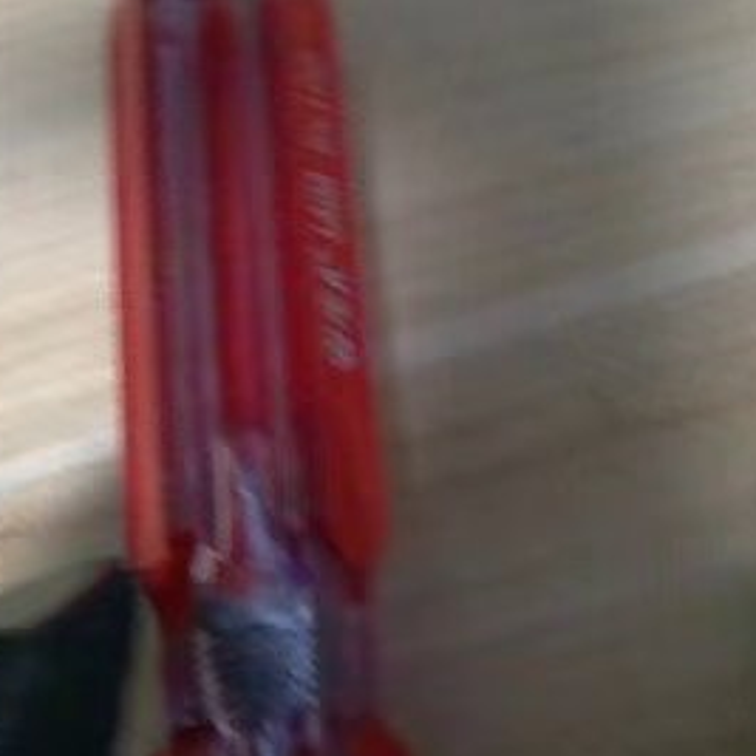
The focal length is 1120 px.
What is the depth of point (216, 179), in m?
0.11
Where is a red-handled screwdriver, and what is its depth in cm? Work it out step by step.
Pixel: (256, 383)
Edges: (129, 556), (383, 545)
Size in the image = √((383 - 129)² + (556 - 545)²) = 254 px
Real size ≈ 2.3 cm
Depth = focal length · real size / size in the image = 1120 · 2.3 / 254 = 10.1 cm
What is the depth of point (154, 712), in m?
0.11
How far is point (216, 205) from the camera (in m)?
0.11
